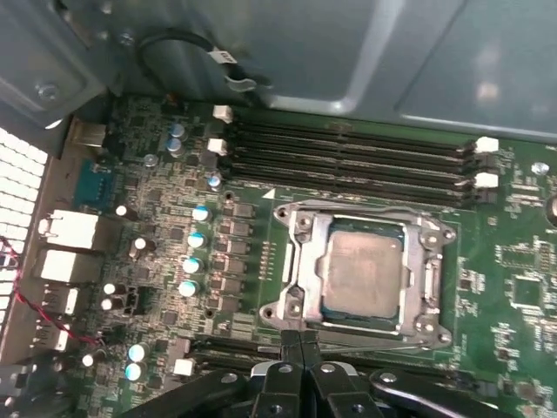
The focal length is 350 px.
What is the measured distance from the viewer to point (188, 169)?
0.666 feet

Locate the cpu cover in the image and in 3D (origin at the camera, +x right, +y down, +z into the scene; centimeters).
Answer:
[300, 262], at (1.3, 2.7, 18.8)

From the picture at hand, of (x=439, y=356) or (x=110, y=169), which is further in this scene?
(x=110, y=169)

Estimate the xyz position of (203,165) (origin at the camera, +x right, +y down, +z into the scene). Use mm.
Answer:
(-43, -28, 202)

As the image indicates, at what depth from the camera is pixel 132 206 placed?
0.654 feet

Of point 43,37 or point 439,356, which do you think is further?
point 439,356

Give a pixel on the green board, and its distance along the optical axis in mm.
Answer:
(522, 331), 184 mm

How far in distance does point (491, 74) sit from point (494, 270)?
0.340 feet

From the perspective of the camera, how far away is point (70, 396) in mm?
180

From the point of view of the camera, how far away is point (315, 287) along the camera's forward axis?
7.19 inches

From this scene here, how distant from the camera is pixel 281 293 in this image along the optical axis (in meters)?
0.184

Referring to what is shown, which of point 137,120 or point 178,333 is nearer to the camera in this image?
point 178,333

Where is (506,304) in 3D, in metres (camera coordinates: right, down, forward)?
(0.126, 0.050, 0.186)

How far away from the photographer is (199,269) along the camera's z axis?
0.611 feet

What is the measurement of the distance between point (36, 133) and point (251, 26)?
10.9 centimetres

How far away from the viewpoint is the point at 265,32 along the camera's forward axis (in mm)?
153

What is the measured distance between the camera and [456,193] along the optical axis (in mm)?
195

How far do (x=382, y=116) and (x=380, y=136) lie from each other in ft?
0.038

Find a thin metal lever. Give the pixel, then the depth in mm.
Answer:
(383, 347), 181 mm

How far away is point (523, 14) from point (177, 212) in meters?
0.178
